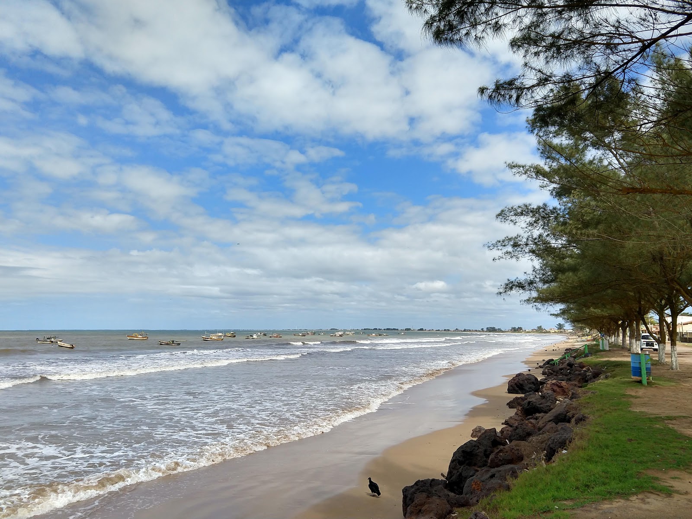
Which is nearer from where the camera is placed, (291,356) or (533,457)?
(533,457)

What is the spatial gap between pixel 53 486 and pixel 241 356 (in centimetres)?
3835

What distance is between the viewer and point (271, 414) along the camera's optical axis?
1502 cm

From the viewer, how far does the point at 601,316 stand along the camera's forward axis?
2747 centimetres

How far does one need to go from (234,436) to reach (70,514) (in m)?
5.13

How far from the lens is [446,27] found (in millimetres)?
6250

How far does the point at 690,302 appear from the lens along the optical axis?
46.6 ft

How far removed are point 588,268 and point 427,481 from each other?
10.8m

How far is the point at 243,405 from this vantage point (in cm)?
1684

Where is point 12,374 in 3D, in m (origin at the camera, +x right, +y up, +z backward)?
(-20.27, -7.01, -27.50)

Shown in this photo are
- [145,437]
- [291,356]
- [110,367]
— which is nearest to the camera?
[145,437]

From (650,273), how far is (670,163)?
32.5 ft

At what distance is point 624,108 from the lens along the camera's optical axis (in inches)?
275

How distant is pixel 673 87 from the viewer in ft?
22.2

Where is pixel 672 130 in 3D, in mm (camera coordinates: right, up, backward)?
(5146, 2033, -7121)

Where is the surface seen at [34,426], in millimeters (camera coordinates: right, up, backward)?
(-9057, -4846, -13141)

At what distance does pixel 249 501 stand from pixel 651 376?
1522cm

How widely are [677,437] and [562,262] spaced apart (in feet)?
30.7

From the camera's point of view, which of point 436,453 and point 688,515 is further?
point 436,453

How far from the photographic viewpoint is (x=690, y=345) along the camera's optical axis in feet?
146

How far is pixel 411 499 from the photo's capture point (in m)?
6.33

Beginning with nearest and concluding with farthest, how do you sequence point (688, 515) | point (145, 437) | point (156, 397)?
1. point (688, 515)
2. point (145, 437)
3. point (156, 397)

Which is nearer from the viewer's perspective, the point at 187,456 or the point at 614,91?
the point at 614,91
